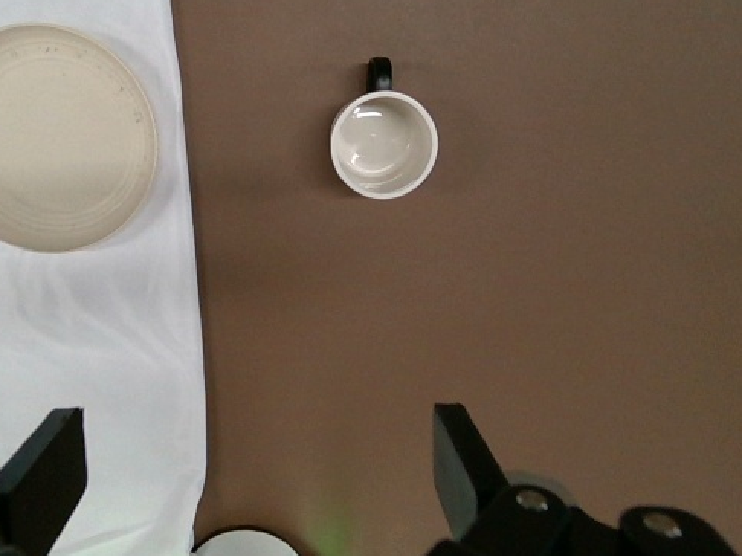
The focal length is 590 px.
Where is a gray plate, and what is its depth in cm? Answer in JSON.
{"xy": [43, 158], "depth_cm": 60.6}
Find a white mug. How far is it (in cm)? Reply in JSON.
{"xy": [382, 144], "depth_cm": 60.5}
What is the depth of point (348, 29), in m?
0.59
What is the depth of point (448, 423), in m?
0.14
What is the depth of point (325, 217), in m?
0.63
